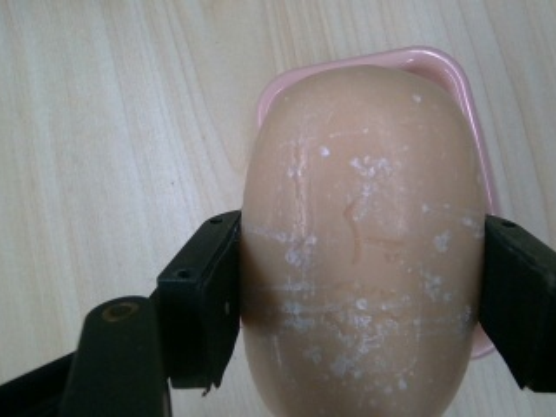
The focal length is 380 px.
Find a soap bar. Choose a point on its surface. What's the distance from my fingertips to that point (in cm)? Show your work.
Where the fingertips would meet: at (348, 230), depth ≈ 11.2 cm
Soap bar: at (364, 200), depth ≈ 7.2 cm
Forward = object depth − fingertip depth = 7.2 − 11.2 = -4.0 cm
Right of the fingertips ≈ 0.0 cm
Down from the fingertips ≈ -0.8 cm
Straight-line distance = √(forward² + right² + down²) = √((-4.0)² + 0.0² + (-0.8)²) = 4.1 cm
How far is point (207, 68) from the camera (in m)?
0.182
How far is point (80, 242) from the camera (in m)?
0.178
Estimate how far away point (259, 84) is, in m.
0.181
